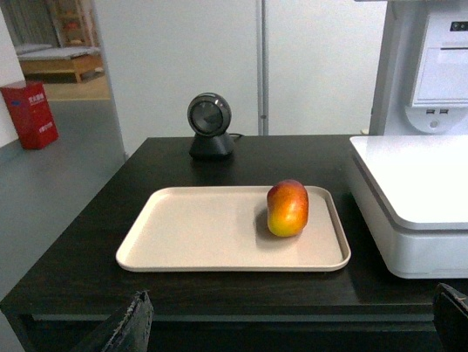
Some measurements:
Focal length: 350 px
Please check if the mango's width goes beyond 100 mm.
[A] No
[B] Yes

A

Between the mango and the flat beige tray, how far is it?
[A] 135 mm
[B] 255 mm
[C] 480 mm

A

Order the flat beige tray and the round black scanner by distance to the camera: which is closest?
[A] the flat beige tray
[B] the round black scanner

A

